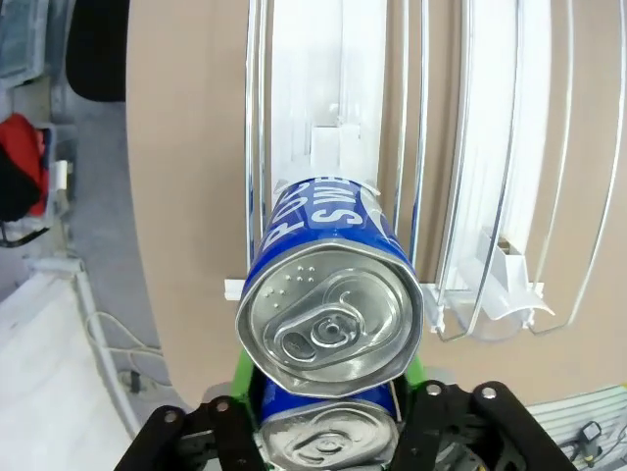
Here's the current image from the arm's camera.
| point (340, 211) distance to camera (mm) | 104 |
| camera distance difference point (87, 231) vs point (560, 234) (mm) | 966 |
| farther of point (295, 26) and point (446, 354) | point (446, 354) |
